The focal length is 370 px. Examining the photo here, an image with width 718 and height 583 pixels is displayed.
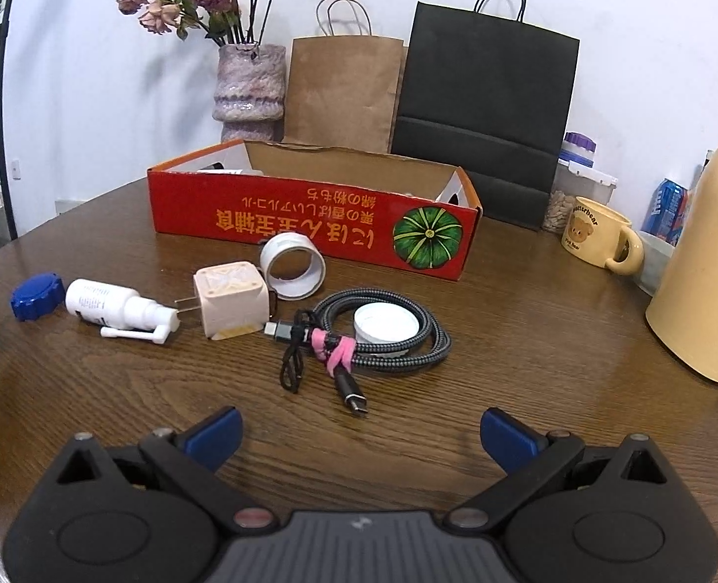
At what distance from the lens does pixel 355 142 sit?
57.1cm

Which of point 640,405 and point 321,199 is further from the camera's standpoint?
point 321,199

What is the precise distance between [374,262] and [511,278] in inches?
5.55

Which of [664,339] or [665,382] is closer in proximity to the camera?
[665,382]

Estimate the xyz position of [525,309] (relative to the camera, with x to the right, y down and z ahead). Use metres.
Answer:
(0.144, 0.014, 0.295)

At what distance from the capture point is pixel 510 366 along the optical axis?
0.741 feet

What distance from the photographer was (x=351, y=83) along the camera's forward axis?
53.8 cm

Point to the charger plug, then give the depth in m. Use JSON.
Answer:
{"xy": [231, 299], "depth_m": 0.205}

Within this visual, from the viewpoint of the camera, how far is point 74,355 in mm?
181

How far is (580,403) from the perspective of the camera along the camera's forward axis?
19.9 cm

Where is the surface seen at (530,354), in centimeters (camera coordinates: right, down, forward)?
(12.3, 4.3, 24.0)

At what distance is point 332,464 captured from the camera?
151 millimetres

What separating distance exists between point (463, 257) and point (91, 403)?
0.294 m

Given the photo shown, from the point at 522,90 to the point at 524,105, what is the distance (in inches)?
0.96

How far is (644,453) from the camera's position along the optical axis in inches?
2.56

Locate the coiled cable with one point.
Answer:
(387, 335)

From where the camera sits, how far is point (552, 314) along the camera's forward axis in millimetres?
295

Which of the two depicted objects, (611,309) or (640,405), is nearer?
(640,405)

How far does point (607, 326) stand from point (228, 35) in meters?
0.688
